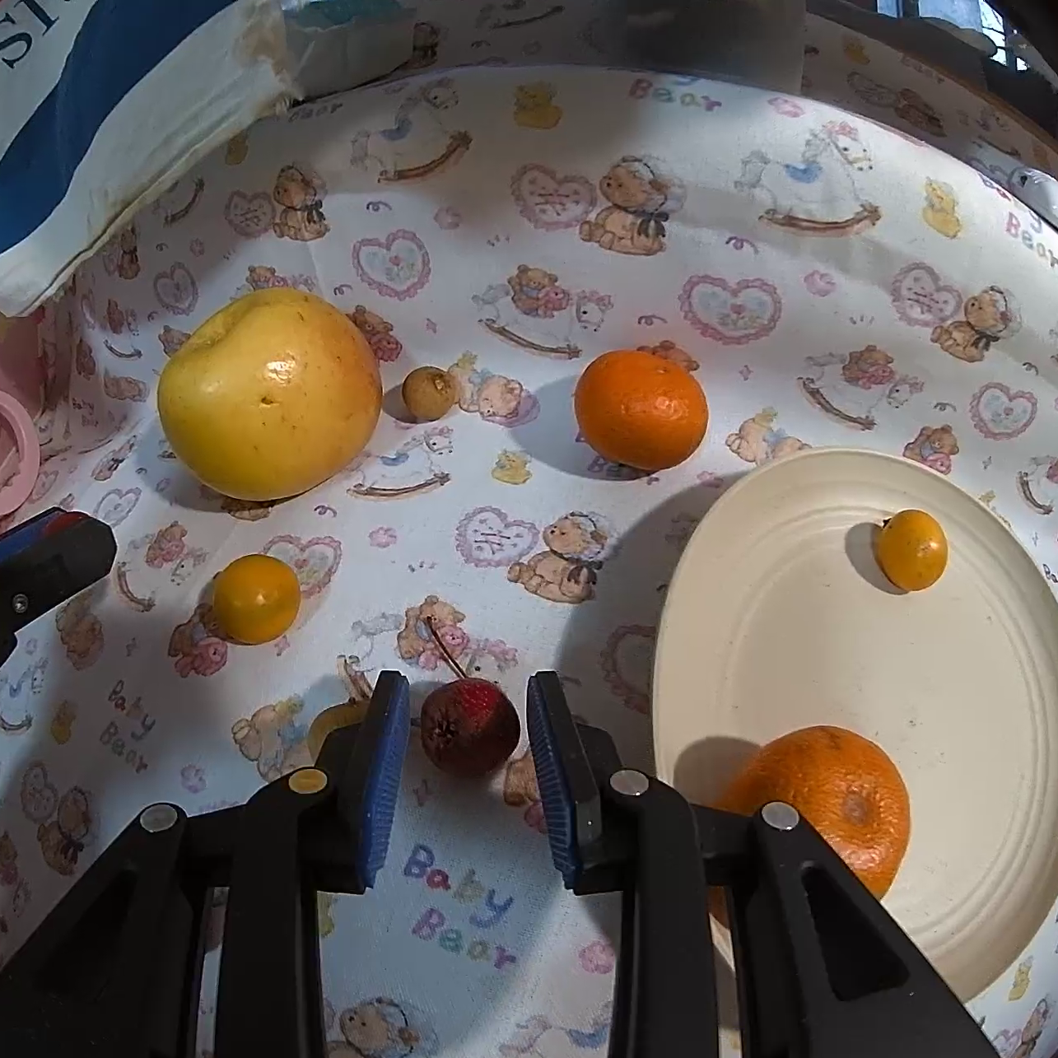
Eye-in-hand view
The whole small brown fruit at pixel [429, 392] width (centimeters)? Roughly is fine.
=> 2 centimetres or so.
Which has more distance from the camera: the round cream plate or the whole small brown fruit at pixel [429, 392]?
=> The whole small brown fruit is further away.
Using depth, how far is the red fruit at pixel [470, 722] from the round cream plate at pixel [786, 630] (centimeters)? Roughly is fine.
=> Approximately 10 centimetres.
